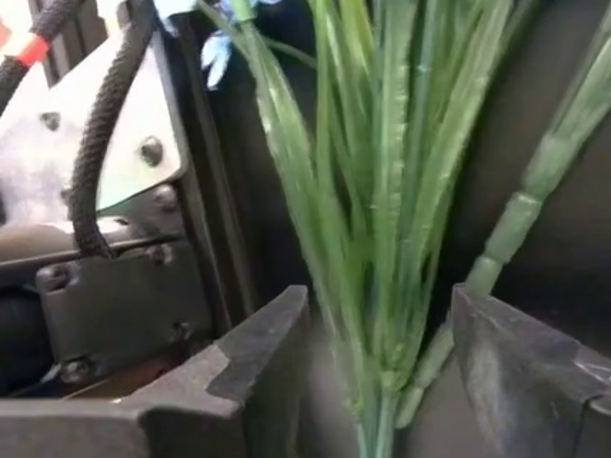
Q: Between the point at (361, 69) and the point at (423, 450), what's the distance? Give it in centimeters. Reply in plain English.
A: The actual distance between the point at (361, 69) and the point at (423, 450) is close to 10.0 centimeters.
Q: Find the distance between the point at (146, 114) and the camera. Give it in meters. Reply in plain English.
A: The point at (146, 114) is at a depth of 0.146 meters.
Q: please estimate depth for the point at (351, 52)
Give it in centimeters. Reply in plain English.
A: The point at (351, 52) is at a depth of 10.5 centimeters.
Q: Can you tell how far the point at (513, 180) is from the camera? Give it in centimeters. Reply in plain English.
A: The point at (513, 180) appears at a camera distance of 10.1 centimeters.
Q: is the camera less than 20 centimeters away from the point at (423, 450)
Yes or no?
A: yes
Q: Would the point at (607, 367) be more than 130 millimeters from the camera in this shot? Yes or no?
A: no
